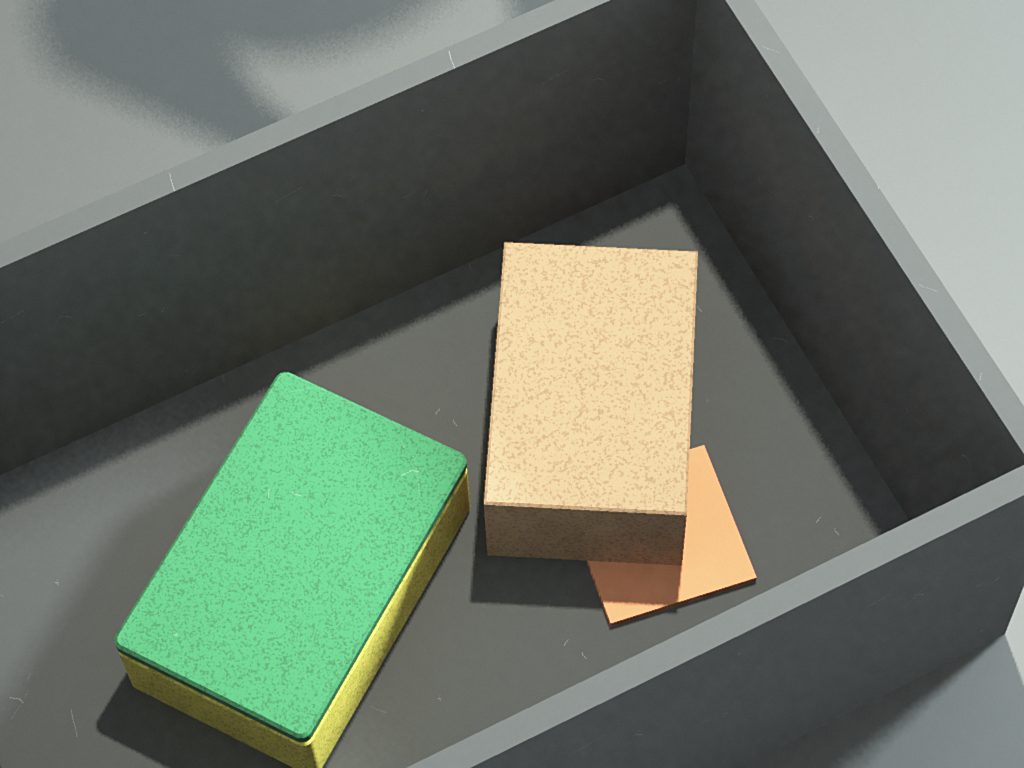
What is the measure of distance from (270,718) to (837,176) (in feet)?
0.74

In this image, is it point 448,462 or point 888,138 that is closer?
point 448,462

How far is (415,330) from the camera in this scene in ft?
2.90

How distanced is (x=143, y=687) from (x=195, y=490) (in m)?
0.07

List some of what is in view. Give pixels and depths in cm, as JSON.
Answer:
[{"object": "box", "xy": [591, 404], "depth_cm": 82.3}]

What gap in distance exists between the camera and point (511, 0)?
3.100ft

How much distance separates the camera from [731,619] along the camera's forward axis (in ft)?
2.34

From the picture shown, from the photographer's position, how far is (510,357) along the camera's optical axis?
0.83 m

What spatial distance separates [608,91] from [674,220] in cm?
7.1

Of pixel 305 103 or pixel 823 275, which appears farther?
pixel 305 103

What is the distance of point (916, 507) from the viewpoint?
839 mm

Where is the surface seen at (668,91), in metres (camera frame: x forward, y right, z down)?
(0.863, 0.050, -0.093)

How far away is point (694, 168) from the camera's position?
90.3cm

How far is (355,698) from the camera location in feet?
2.69

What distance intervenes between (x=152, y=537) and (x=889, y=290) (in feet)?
0.81

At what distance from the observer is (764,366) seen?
2.875 feet

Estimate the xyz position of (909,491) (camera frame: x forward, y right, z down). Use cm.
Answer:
(83.8, 12.3, 3.3)
